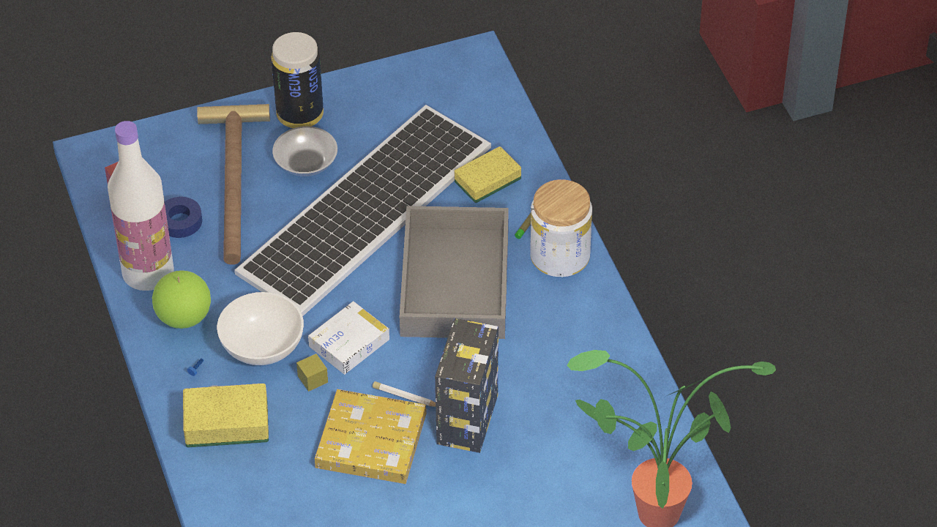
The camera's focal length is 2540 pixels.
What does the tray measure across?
15 centimetres
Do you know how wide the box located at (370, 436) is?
13 centimetres
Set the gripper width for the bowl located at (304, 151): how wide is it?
10 centimetres
